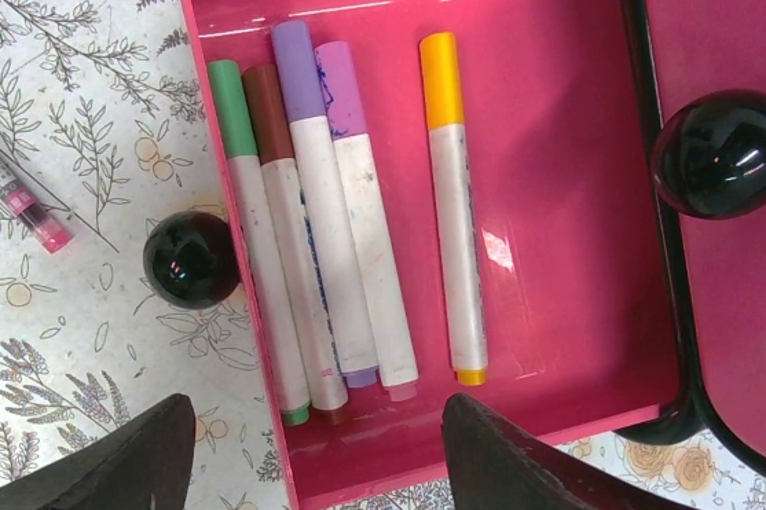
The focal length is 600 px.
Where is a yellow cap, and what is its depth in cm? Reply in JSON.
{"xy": [438, 44], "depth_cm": 19.9}
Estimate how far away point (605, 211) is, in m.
0.23
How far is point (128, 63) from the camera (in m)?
0.24
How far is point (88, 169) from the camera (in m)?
0.24
